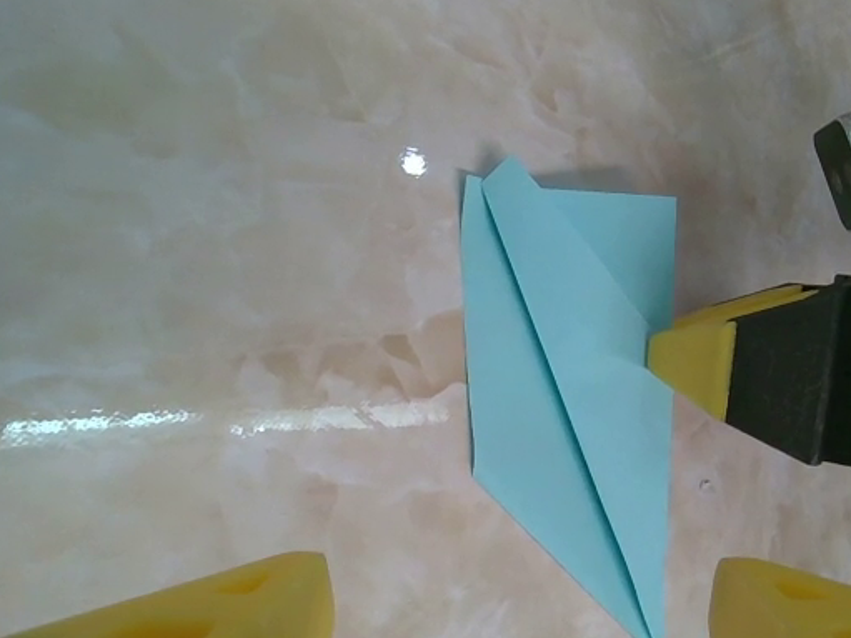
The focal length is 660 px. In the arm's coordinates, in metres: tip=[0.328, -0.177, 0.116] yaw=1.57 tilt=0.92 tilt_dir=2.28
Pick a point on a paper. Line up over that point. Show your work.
Paper: pixel (567, 270)
Spot straight below the gripper: (234, 505)
Offset right in the picture ≈ 0.119 m
Offset up in the picture ≈ 0.078 m
Picture right, in the arm's axes = (cos(yaw), sin(yaw)) = (cos(1.57), sin(1.57)) = (0.001, 1.000)
Picture up, in the arm's axes = (-sin(yaw), cos(yaw)) = (-1.000, 0.001)
Move = offset right × picture right + offset up × picture up = 0.119 × (0.001, 1.000) + 0.078 × (-1.000, 0.001) = (-0.078, 0.119) m
New position = tip + move = (0.328, -0.177) + (-0.078, 0.119) = (0.250, -0.058) m
Length of the move = √((-0.078)² + 0.119²) = 0.142 m
Lined up before the move (within 0.02 m)? 0.142 ≥ 0.02, so no
